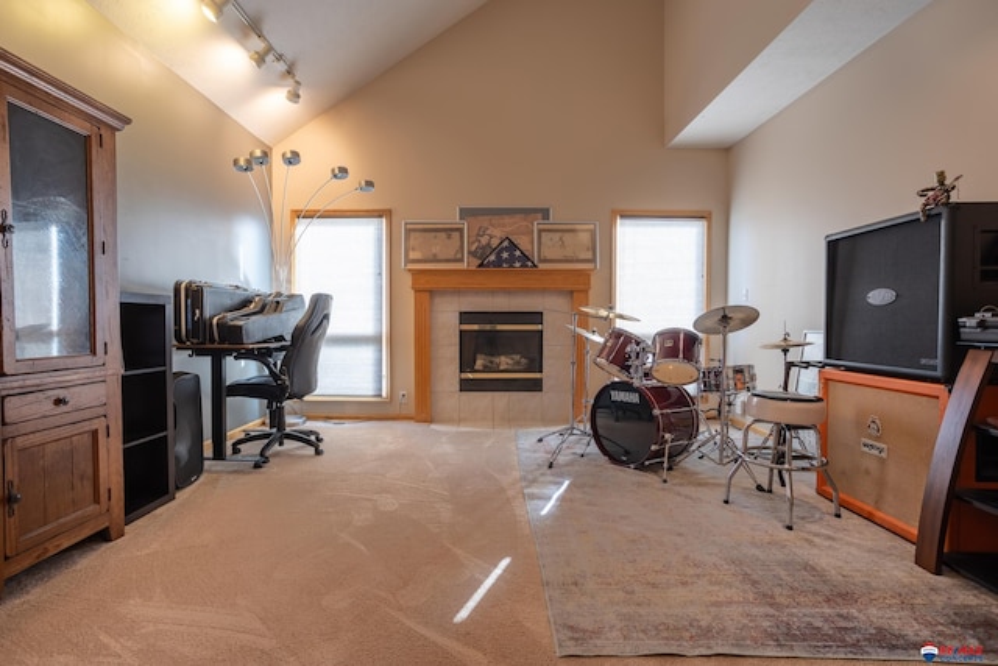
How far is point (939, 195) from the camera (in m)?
1.93
